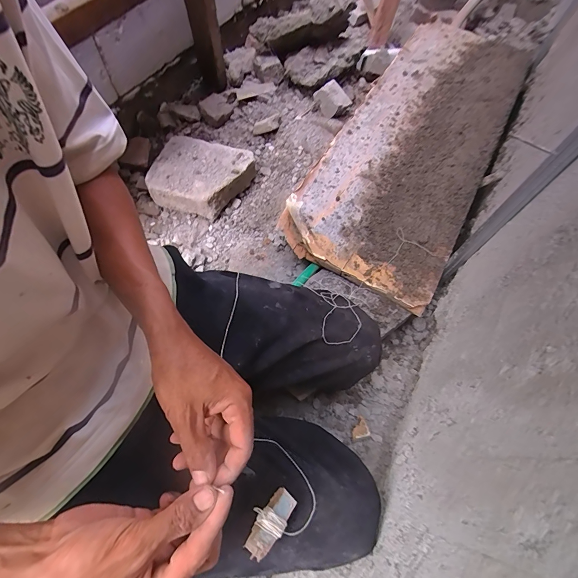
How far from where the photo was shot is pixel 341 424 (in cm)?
62.3

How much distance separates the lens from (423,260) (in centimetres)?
71.5

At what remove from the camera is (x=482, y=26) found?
4.274ft

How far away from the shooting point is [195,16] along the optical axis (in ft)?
2.780

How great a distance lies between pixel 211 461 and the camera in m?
0.272

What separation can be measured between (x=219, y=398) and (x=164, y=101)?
1.041 metres

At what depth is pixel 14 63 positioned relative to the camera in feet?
0.653

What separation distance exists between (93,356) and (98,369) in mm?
15

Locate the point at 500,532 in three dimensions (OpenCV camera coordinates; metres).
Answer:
(0.153, 0.176, 0.235)

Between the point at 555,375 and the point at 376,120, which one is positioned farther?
the point at 376,120

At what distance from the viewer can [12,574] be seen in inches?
8.43

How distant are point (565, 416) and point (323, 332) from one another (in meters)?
0.277

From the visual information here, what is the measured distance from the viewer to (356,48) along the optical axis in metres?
1.021

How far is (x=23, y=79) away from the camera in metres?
0.205

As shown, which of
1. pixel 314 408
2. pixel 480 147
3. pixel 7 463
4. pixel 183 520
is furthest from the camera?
pixel 480 147

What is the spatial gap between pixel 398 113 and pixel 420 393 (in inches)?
30.07

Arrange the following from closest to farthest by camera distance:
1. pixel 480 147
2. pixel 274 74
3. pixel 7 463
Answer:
1. pixel 7 463
2. pixel 480 147
3. pixel 274 74

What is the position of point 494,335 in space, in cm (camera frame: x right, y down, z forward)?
(24.4, 5.5, 38.6)

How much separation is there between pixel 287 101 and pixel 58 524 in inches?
45.76

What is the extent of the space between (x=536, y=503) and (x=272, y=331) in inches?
12.48

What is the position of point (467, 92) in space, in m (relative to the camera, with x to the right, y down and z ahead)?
(0.574, -0.630, 1.045)

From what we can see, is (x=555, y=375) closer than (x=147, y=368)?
Yes
